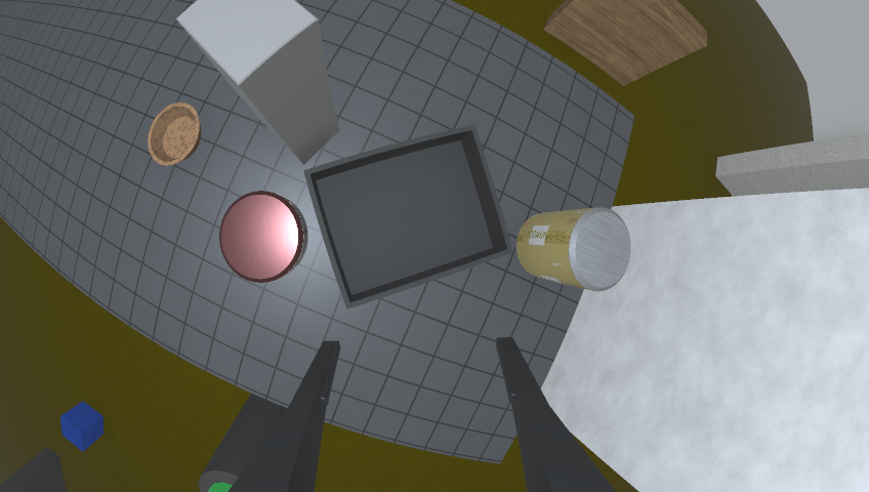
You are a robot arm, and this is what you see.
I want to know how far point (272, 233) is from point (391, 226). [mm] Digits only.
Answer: 117
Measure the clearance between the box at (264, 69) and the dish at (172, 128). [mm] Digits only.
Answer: 65
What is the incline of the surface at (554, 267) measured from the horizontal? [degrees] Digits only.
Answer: 90
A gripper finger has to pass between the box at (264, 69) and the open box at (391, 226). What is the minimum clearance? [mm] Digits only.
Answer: 15
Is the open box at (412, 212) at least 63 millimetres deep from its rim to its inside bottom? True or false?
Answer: false
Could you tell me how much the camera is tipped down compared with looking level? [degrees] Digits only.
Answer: 78
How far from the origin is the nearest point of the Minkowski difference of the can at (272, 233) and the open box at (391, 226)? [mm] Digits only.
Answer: 16
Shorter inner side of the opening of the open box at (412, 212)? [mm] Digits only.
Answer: 119
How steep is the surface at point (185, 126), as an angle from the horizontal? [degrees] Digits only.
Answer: 0
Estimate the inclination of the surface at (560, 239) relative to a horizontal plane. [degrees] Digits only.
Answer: 90
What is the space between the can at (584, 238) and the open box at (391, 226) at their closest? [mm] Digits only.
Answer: 22
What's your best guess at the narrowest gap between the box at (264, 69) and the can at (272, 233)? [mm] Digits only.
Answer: 38
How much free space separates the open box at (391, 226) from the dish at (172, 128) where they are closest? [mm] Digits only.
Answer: 129
